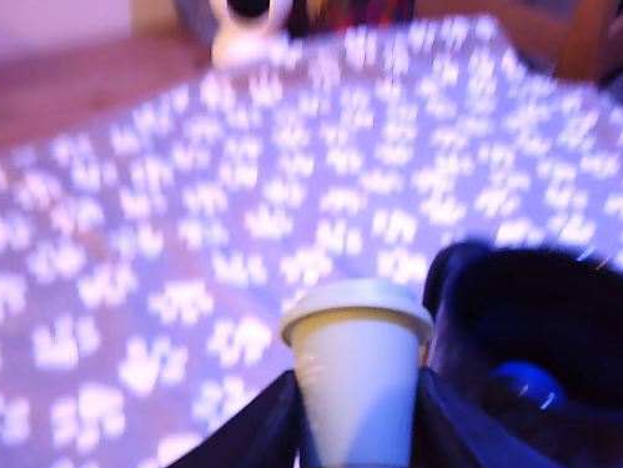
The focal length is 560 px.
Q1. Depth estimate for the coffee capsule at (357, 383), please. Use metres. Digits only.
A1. 0.114

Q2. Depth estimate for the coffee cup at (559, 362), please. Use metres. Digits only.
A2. 0.234

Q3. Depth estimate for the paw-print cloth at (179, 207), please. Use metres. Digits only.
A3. 0.390

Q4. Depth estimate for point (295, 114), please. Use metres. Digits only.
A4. 0.519

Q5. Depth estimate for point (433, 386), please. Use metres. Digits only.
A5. 0.113

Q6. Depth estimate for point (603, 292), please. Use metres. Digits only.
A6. 0.210

